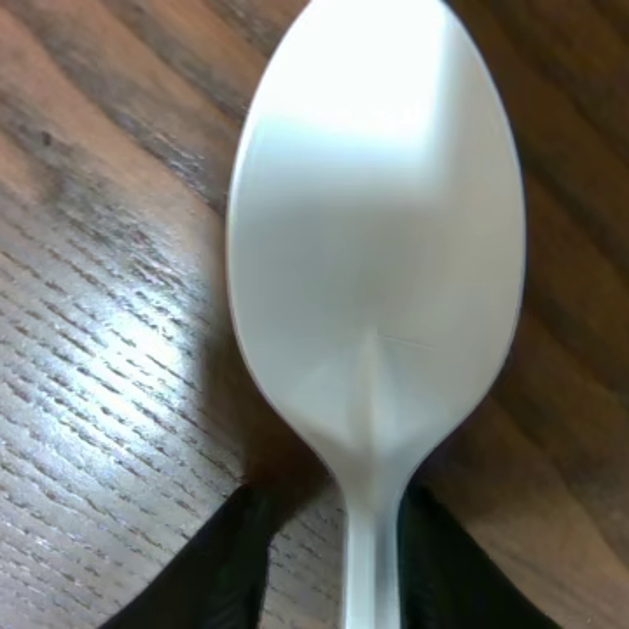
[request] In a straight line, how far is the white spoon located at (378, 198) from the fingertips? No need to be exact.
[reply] 0.05 m.
